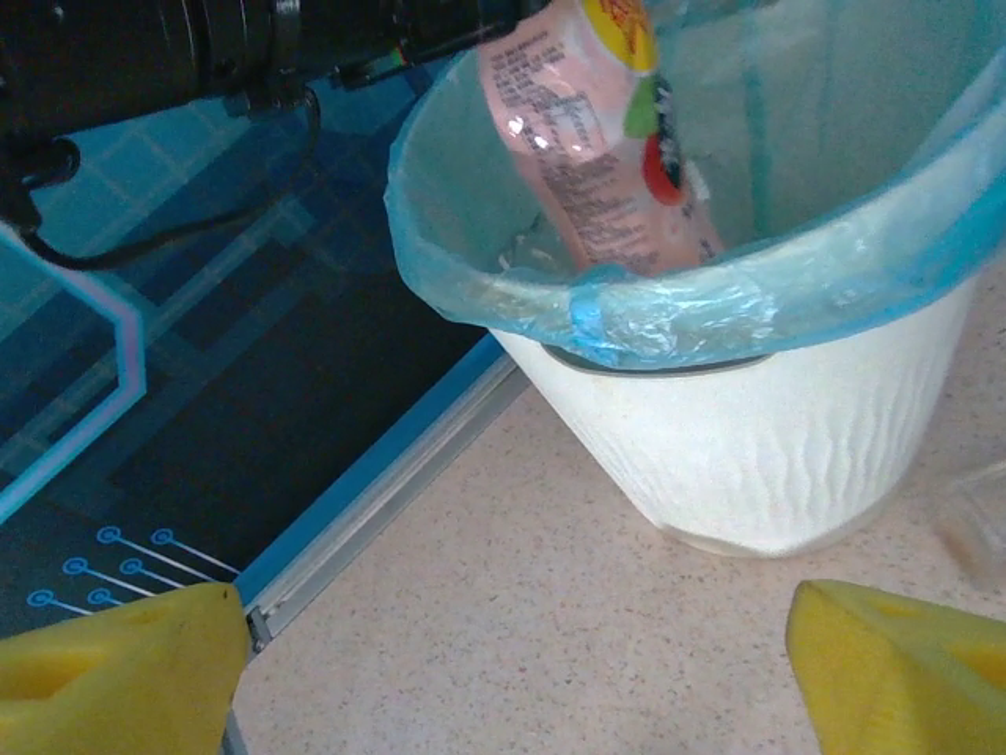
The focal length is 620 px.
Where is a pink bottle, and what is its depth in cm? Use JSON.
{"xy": [577, 95], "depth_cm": 21.4}
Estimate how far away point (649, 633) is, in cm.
41.5
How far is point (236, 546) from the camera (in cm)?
60.4
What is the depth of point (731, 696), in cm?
37.4
